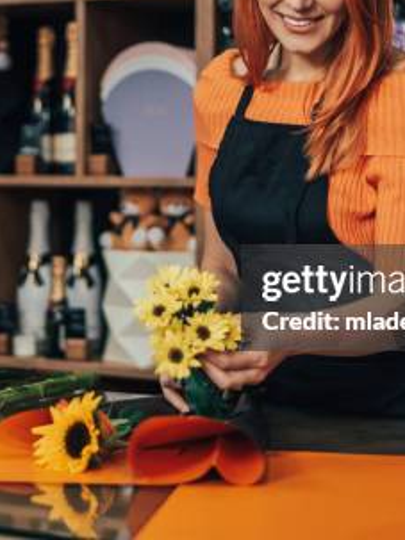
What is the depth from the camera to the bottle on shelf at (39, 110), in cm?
376.0
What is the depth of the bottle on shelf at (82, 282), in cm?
373.6
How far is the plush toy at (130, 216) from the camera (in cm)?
362.1
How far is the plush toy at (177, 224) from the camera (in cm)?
357.4
